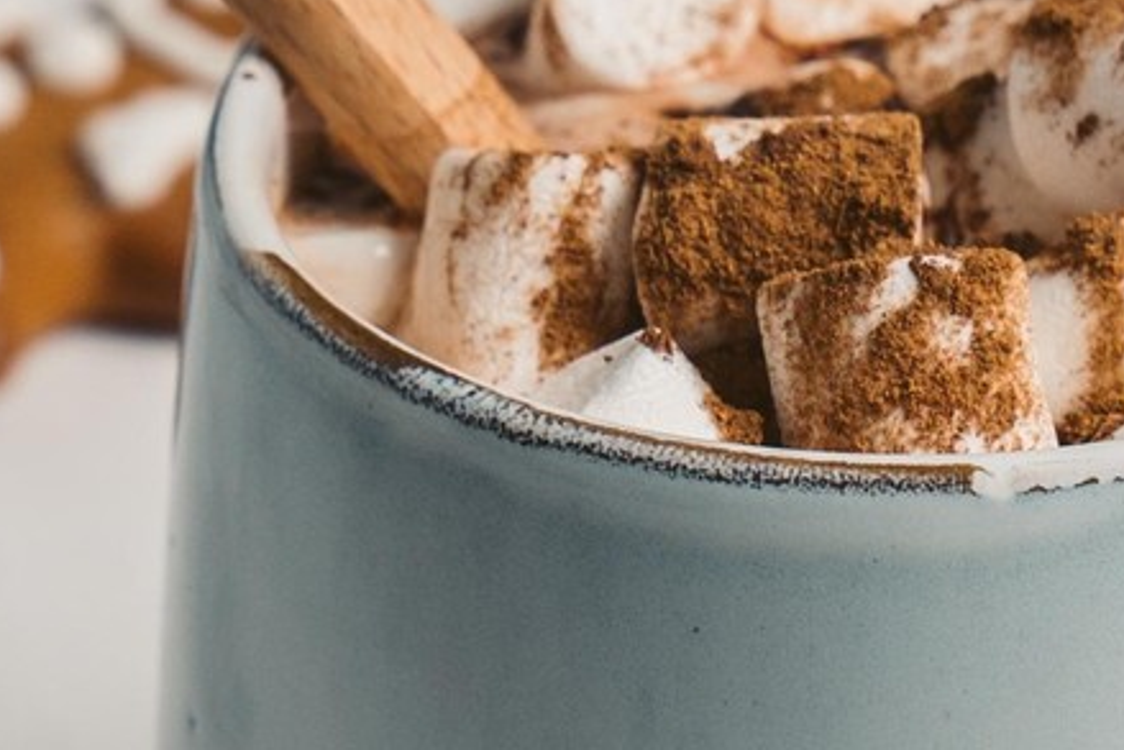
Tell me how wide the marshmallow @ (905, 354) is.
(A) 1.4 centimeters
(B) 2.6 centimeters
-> A
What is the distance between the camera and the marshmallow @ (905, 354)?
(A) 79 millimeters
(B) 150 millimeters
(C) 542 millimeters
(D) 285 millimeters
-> D
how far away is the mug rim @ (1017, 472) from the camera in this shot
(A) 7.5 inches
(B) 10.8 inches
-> B
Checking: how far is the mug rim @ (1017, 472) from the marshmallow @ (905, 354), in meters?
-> 0.013 meters
